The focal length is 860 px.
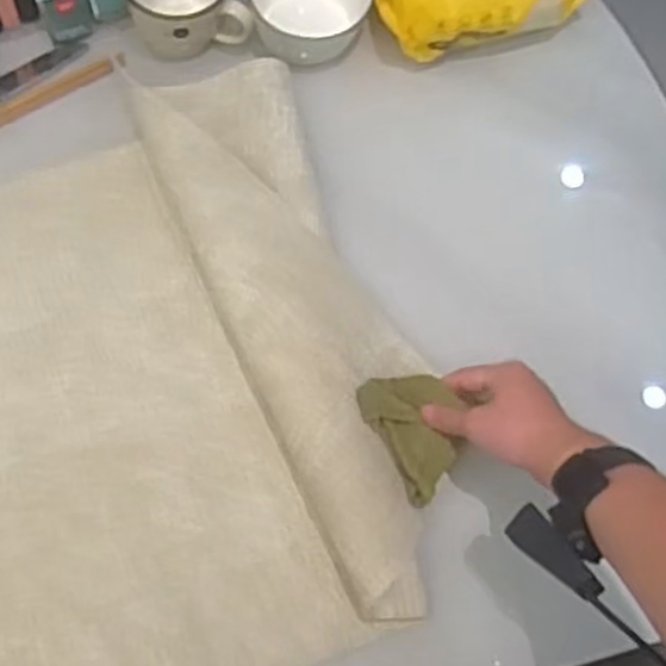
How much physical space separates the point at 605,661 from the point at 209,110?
57.9 cm

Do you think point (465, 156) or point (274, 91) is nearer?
point (274, 91)

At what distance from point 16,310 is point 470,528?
438 millimetres

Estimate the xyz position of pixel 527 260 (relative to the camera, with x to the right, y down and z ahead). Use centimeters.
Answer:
(18.6, -6.8, 87.3)

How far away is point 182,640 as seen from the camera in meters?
0.673

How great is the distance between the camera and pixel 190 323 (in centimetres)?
75.9

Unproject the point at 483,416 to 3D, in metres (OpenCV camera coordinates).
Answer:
(0.111, 0.064, 0.661)

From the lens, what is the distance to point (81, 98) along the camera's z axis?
31.73 inches

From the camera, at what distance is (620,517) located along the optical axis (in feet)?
1.789

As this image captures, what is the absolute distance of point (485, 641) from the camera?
70.5 centimetres

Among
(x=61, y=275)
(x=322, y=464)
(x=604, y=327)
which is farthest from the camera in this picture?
(x=604, y=327)

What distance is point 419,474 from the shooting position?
0.693 m

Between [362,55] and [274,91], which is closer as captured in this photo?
[274,91]

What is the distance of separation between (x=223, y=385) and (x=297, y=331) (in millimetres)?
87

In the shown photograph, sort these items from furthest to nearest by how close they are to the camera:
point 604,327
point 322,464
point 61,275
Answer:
point 604,327 → point 61,275 → point 322,464

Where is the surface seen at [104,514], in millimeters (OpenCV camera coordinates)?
(-192, 152, 696)

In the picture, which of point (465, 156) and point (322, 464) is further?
point (465, 156)

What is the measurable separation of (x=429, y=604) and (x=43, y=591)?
0.318 m

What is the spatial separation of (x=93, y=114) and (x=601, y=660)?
634 mm

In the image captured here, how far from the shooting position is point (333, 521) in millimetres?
674

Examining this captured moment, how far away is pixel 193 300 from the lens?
0.766 metres

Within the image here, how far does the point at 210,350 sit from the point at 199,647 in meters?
0.253

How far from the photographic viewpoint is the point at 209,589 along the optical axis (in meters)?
0.690
